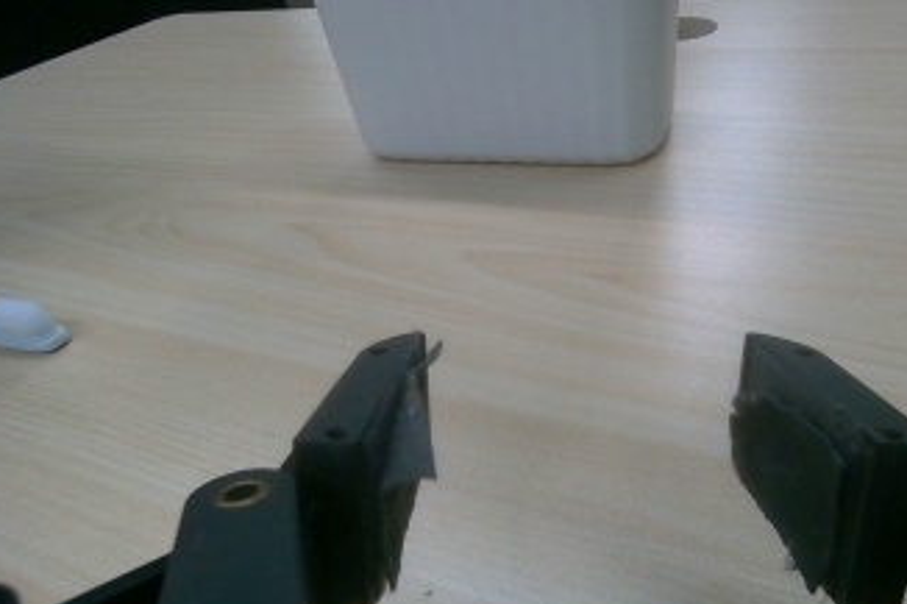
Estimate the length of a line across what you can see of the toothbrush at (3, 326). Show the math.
True size ≈ 1.7 cm
Endpoints: (2, 346), (6, 299)
Size in pixels = √((6 − 2)² + (346 − 299)²) = 47 px
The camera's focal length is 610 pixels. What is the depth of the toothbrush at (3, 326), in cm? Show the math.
Depth = focal length × true size ÷ size in pixels = 610 × 1.7 ÷ 47 = 22.1 cm
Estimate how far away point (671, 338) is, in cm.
17.9
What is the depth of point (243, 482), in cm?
6.6
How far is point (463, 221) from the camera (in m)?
0.24
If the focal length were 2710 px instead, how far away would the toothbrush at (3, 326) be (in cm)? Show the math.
Depth = focal length × true size ÷ size in pixels = 2710 × 1.7 ÷ 47 = 98.0 cm
